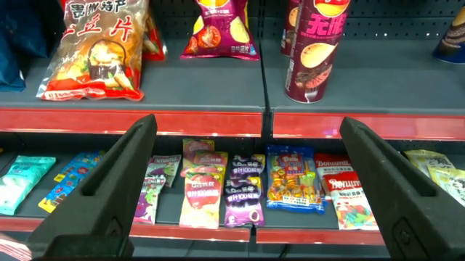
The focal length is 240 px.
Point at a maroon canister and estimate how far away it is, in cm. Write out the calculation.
Location: (313, 47)
Opposite edges: (293, 44), (335, 53)
Span in the image = √((335 − 293)² + (53 − 44)²) = 43 px
Actual span ≈ 6.0 cm
Depth = focal length × actual span ÷ span in the image = 240 × 6.0 ÷ 43 = 33.5 cm
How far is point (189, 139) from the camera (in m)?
0.836
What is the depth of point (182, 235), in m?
0.663
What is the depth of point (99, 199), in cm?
7.6
